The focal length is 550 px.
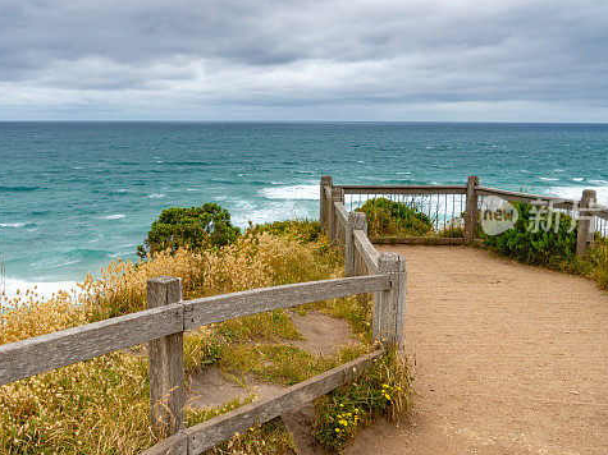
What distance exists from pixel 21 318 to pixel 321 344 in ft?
10.8

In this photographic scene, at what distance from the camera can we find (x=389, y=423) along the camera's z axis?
5214 millimetres

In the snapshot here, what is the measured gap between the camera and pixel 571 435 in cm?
522

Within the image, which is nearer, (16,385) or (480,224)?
(16,385)

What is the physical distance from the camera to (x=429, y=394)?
5.84 metres

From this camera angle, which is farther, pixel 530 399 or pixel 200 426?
pixel 530 399

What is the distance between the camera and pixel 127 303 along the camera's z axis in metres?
6.96

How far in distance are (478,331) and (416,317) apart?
32.5 inches

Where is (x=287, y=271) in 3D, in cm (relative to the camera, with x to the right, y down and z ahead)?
(-29, 71, 895)

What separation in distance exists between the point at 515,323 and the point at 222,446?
523cm

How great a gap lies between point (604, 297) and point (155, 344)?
7995 millimetres

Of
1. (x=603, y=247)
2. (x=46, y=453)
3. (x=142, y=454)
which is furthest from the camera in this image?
(x=603, y=247)

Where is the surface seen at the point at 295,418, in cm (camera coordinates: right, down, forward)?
(-9, 168, 491)

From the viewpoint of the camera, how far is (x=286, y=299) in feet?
14.1

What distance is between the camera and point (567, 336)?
7.48 meters

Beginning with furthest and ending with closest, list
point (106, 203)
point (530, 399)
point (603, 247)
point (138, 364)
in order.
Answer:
point (106, 203) > point (603, 247) > point (530, 399) > point (138, 364)

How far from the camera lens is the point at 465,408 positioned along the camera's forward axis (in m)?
5.63

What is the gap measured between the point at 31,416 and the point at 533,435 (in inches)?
171

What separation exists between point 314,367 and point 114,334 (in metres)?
2.74

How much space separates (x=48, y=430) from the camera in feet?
13.2

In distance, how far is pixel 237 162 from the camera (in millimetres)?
73481

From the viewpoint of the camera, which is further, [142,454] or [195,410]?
[195,410]

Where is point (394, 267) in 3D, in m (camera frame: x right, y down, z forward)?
(0.84, 0.38, 5.35)
